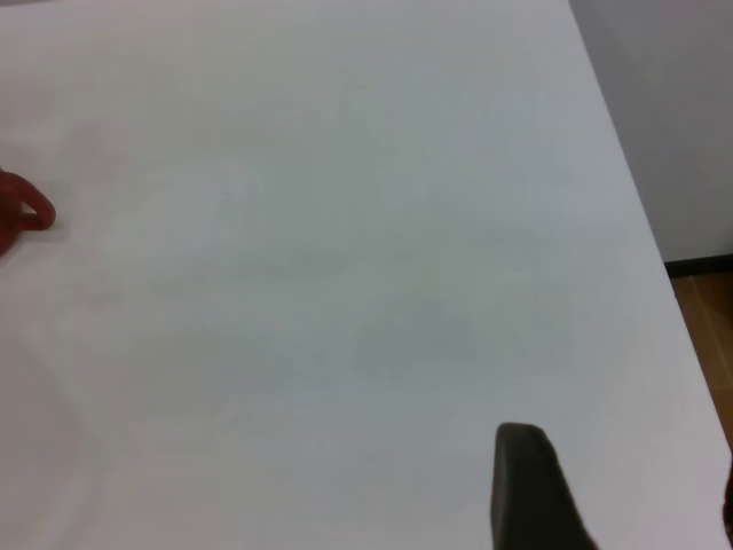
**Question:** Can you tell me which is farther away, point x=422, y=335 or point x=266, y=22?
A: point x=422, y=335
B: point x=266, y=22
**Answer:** B

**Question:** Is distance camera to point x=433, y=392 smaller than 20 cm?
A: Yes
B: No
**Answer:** B

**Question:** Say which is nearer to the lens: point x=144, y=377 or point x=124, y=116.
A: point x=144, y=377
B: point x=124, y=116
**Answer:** A

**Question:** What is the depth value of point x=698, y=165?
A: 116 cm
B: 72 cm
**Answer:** A

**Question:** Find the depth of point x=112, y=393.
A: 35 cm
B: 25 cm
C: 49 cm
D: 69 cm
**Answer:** C

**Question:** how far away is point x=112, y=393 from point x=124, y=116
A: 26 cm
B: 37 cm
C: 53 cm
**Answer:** A

